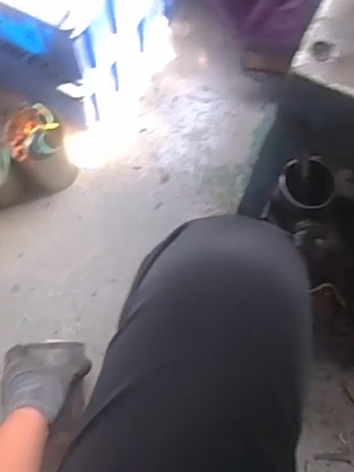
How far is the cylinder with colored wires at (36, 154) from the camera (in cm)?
86.3
